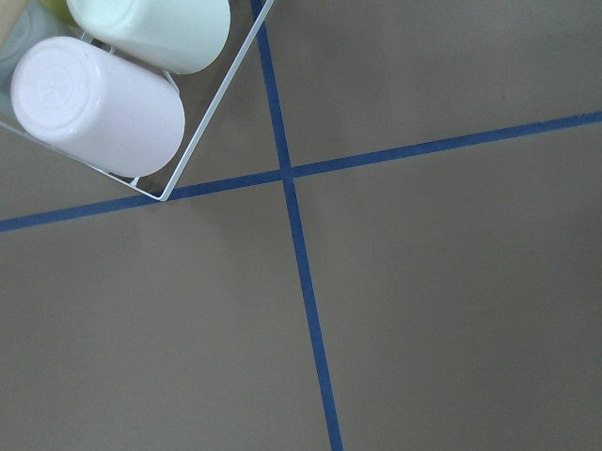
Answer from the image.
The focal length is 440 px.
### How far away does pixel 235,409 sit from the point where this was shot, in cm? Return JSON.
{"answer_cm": 37.9}

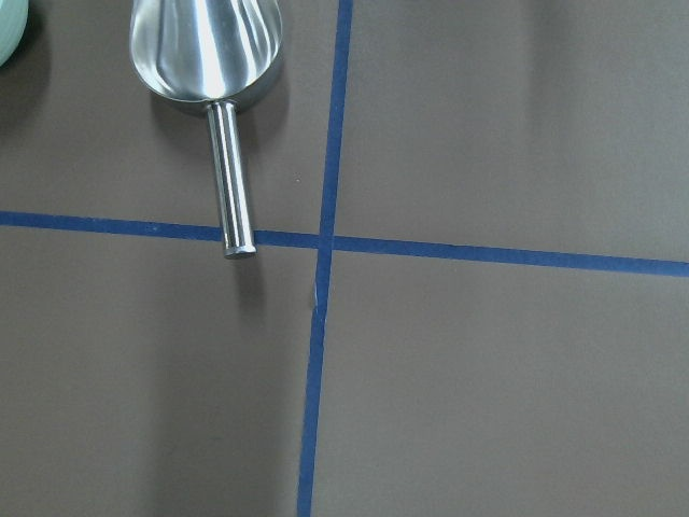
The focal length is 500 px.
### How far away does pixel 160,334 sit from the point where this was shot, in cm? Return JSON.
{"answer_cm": 34.0}

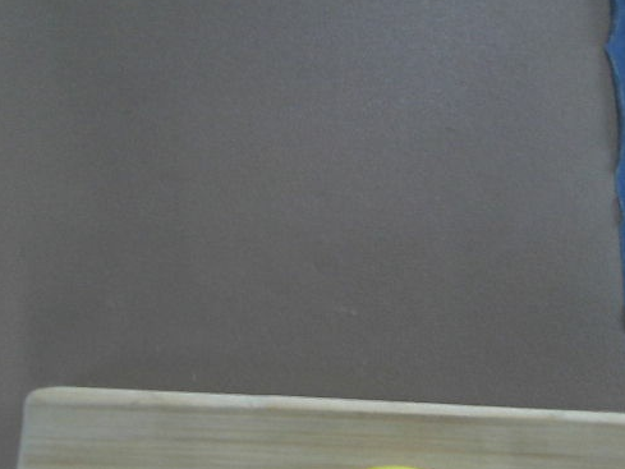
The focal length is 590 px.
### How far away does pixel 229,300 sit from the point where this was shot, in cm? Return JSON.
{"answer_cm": 18.4}

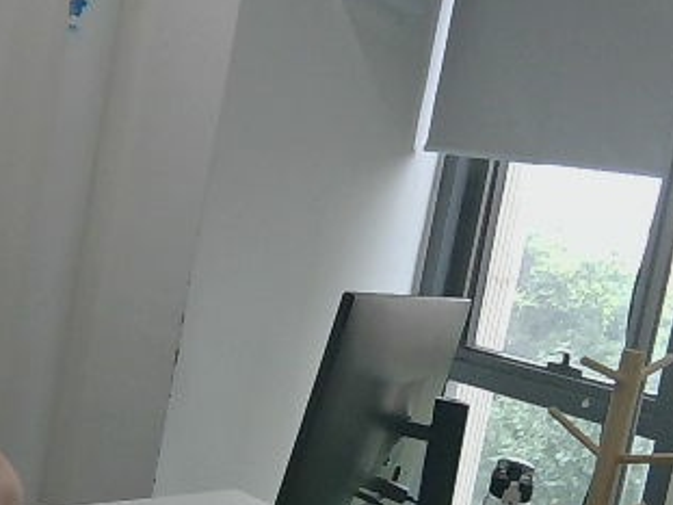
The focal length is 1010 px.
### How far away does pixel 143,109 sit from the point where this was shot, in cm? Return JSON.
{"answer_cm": 206.4}

